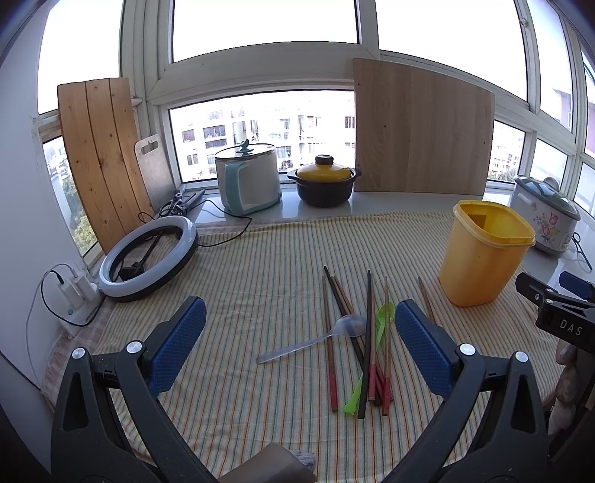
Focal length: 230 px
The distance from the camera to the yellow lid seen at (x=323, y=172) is 54.1 cm.
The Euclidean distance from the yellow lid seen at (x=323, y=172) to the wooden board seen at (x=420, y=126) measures 34.6 cm.
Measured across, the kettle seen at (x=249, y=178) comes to 15.2 cm.
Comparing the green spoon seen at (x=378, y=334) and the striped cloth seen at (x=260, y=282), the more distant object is the striped cloth.
